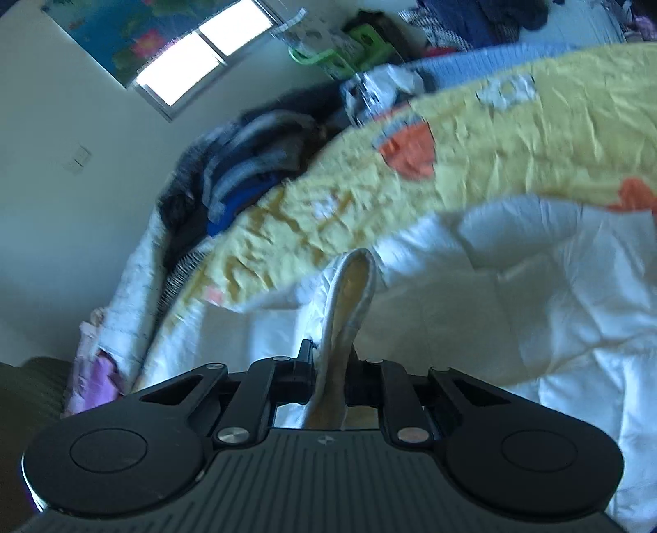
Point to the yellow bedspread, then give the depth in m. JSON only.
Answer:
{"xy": [472, 143], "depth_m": 0.315}

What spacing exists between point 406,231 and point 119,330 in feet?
2.841

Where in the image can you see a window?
[197,53]

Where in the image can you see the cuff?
[349,311]

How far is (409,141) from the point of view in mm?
397

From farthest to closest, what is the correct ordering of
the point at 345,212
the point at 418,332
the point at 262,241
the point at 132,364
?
the point at 132,364 → the point at 262,241 → the point at 345,212 → the point at 418,332

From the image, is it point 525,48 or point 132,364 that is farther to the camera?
point 132,364

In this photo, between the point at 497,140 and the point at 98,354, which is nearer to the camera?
the point at 497,140

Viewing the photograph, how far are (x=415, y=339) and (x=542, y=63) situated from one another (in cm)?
48.5

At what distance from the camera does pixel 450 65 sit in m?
0.479

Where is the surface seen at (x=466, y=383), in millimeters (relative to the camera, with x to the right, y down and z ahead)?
(41, 31, 77)

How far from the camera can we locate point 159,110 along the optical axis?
4.818ft

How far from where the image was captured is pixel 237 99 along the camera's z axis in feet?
5.568

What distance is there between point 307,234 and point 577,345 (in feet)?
1.135

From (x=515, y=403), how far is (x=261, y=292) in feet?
1.170

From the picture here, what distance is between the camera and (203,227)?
76.2 cm

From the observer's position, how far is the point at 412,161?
1.207 ft

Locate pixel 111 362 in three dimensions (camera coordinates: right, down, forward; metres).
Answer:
(-0.598, 0.246, 0.673)

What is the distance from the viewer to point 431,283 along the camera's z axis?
0.211m

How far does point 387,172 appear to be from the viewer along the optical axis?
38.7 centimetres
